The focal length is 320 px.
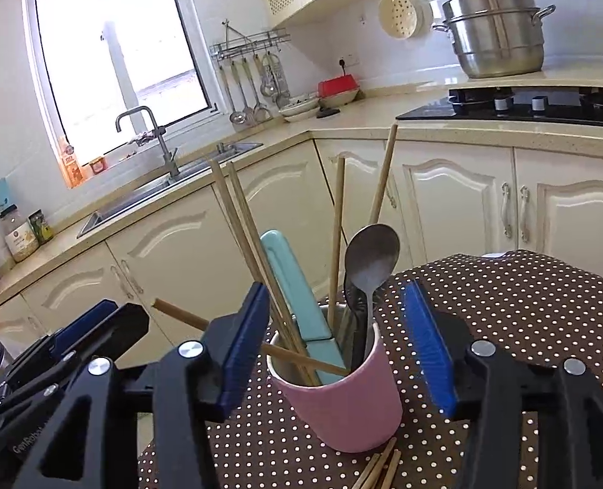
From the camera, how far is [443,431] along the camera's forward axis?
189 mm

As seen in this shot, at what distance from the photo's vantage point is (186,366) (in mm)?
72

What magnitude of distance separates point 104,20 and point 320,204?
4.324 ft

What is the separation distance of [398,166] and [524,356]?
64.6 cm

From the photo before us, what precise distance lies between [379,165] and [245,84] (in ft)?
2.974

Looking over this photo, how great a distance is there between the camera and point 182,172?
3.800 ft

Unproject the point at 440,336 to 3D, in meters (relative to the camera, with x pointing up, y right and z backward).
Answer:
(-0.026, 0.037, -0.081)

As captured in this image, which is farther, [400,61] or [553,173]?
[400,61]

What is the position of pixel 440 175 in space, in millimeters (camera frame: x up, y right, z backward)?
(151, 308, -664)

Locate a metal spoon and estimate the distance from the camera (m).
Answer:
(371,261), 0.177 m

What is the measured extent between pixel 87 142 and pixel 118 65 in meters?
0.368

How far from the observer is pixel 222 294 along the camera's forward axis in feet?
3.559

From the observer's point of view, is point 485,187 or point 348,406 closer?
point 348,406

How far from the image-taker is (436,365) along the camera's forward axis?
7.7cm

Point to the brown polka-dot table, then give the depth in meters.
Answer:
[571,342], 0.190 meters

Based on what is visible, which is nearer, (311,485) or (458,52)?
(311,485)

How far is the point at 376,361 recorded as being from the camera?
170 millimetres

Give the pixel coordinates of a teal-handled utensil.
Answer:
(296, 289)

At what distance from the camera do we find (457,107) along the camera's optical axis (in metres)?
0.684

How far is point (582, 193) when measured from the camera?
1.247ft

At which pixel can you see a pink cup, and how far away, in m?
[346,398], 0.164 m
